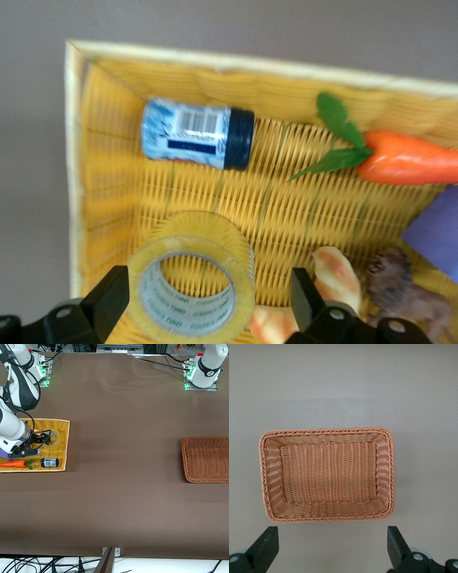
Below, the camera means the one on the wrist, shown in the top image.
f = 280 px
<question>How far would the fingers have to move in a straight line to touch the adjacent croissant near (326, 283)?
1) 3.0 centimeters 2) 6.1 centimeters 3) 1.5 centimeters 4) 12.6 centimeters</question>
<answer>4)</answer>
<question>sideways and vertical correction to aim the gripper at the tape near (191, 285)?
1) right by 2.8 centimeters and down by 6.7 centimeters 2) right by 2.8 centimeters and up by 6.7 centimeters 3) left by 2.8 centimeters and up by 6.7 centimeters 4) left by 2.8 centimeters and down by 6.7 centimeters</question>
<answer>4)</answer>
<question>Compute the distance along the gripper's forward axis from the finger tips to the tape near (191, 285).
1) 2.7 centimeters 2) 10.9 centimeters 3) 21.9 centimeters 4) 5.4 centimeters</question>
<answer>2)</answer>
